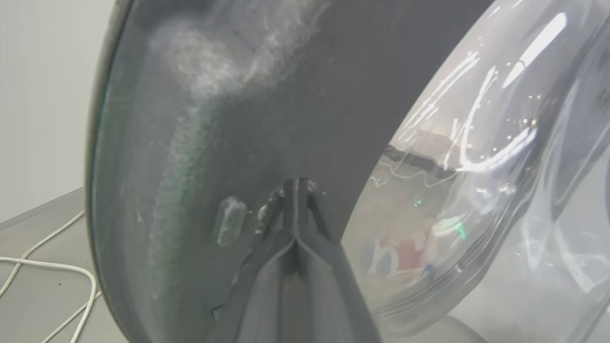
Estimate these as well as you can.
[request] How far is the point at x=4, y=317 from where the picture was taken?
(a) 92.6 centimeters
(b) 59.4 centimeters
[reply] (b) 59.4 centimeters
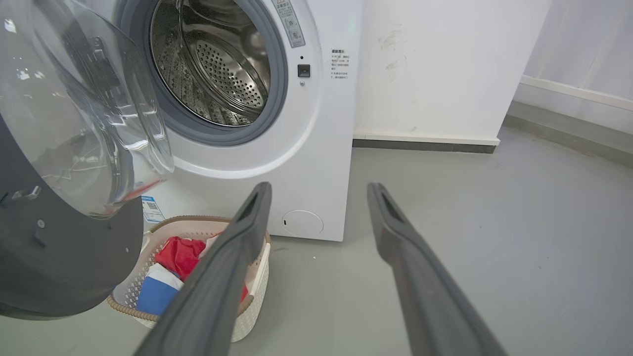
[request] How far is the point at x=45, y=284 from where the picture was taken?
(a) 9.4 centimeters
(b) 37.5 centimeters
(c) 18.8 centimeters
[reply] (c) 18.8 centimeters
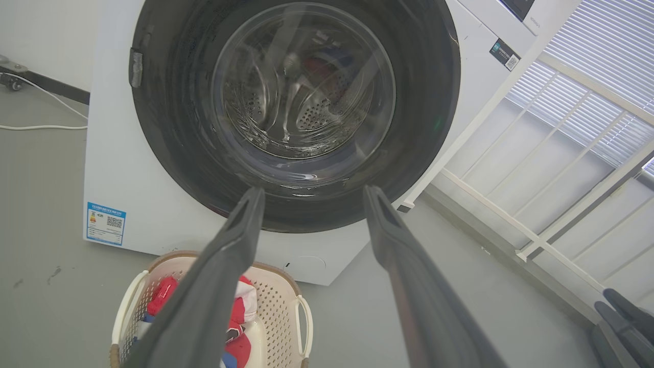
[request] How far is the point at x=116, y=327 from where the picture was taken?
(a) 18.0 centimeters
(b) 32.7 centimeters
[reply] (b) 32.7 centimeters
